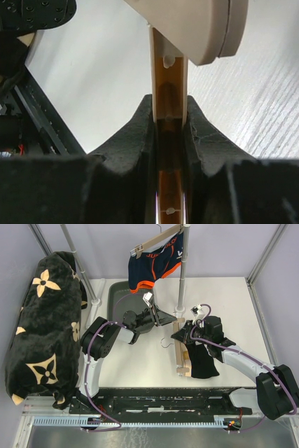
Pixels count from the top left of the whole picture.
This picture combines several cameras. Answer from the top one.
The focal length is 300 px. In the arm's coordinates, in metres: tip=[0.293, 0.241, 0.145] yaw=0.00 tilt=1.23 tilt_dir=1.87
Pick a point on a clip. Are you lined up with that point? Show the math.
Clip: pixel (179, 3)
Where the gripper would land if lowered straight down: (275, 116)
Error right in the image: about 0.056 m (measured parallel to the ground, though from here the point appears left of the landing spot)
Error up in the image: about 0.012 m
Image right, in the arm's axes = (cos(yaw), sin(yaw)) = (cos(0.00), sin(0.00)) = (1.000, 0.000)
Image up, in the arm's axes = (-sin(yaw), cos(yaw)) = (0.000, 1.000)
Move = error right * image right + error up * image up = 0.056 * (1.000, 0.000) + 0.012 * (0.000, 1.000) = (0.056, 0.012) m
New position = tip + move = (0.293, 0.241) + (0.056, 0.012) = (0.349, 0.253) m
Distance to move = sqrt(0.056^2 + 0.012^2) = 0.057 m
Lined up (within 0.02 m)? 0.057 >= 0.02, so no
